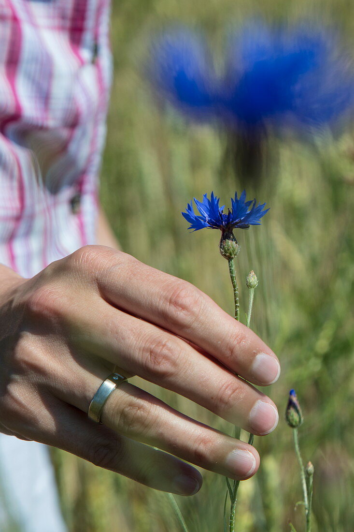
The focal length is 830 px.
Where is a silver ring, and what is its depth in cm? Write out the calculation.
Position in the image: (104, 395)
Opposite edges: (90, 418), (117, 373)
Size in the image = √((117 - 90)² + (418 - 373)²) = 52 px
Actual size ≈ 2.3 cm
Distance from the camera = focal length · actual size / size in the image = 830 · 2.3 / 52 = 36.7 cm
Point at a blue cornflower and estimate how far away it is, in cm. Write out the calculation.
Position in the image: (222, 219)
Opposite edges: (183, 216), (267, 212)
Size in the image = √((267 - 183)² + (216 - 212)²) = 84 px
Actual size ≈ 3.4 cm
Distance from the camera = focal length · actual size / size in the image = 830 · 3.4 / 84 = 33.6 cm
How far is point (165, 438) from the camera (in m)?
0.36
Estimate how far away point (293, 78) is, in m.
0.41
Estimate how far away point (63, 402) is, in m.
0.38
